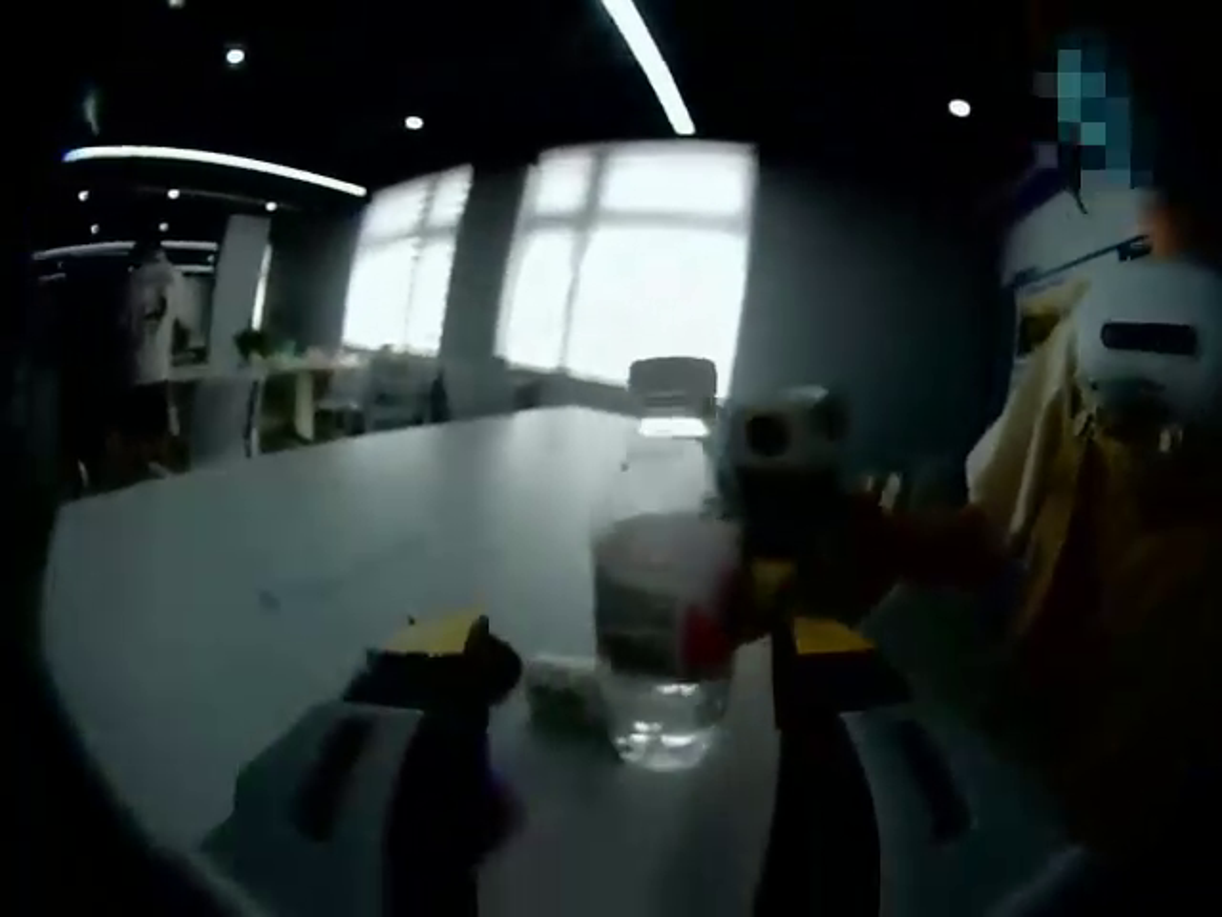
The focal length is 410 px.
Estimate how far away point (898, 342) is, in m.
1.859
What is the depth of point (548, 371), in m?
2.789
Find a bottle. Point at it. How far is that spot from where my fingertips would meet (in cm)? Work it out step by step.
Where the fingertips would meet: pixel (619, 606), depth: about 12.4 cm
Bottle: pixel (663, 553), depth: about 12.2 cm
Forward = object depth - fingertip depth = 12.2 - 12.4 = -0.2 cm
Right of the fingertips: about 1.4 cm
Down from the fingertips: about -1.9 cm
Total distance = sqrt(forward^2 + right^2 + down^2) = sqrt((-0.2)^2 + 1.4^2 + (-1.9)^2) = 2.4 cm
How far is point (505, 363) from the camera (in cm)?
188.9
